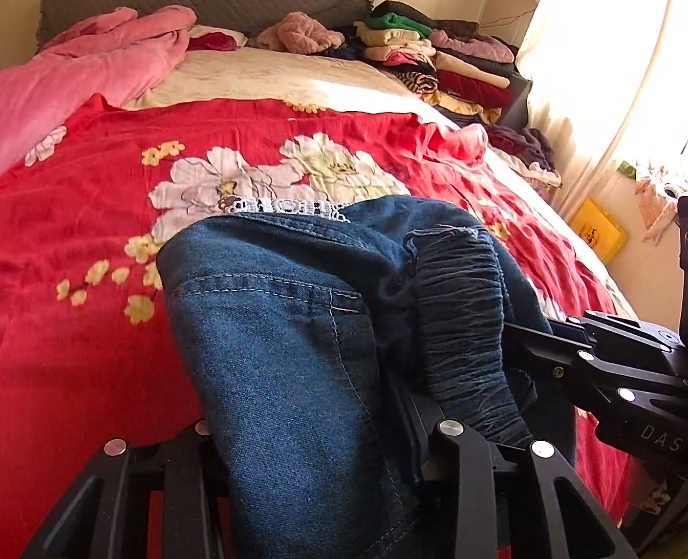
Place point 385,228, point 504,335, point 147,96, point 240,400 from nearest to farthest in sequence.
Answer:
point 240,400, point 504,335, point 385,228, point 147,96

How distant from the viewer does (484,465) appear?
61mm

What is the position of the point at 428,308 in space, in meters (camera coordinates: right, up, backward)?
(0.030, -0.010, -0.107)

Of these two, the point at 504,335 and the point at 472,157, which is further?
the point at 472,157

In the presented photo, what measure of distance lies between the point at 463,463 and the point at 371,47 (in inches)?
75.21

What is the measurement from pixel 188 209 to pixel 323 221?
16.9cm

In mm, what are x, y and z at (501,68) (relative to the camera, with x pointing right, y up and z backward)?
(957, 1268, -1407)

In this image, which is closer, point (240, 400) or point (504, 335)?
point (240, 400)

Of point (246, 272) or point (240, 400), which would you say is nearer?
point (240, 400)

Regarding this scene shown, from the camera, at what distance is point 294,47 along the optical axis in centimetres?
124.5

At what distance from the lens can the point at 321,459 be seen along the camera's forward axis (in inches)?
2.86

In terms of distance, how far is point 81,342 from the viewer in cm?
14.8

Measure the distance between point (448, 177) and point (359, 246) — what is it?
0.366 m

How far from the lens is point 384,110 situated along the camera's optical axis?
2.310ft

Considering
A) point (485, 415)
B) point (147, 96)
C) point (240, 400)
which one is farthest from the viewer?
point (147, 96)

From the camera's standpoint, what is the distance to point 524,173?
127.2cm

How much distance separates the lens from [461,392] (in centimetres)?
9.7

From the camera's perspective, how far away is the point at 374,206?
0.179 metres

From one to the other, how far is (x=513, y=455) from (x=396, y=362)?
5.2cm

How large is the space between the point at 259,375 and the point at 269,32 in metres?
1.821

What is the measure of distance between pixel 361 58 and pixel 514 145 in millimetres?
939

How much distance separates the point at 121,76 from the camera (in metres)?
0.431

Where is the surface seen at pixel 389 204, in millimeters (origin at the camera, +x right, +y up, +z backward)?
(27, 45, -183)
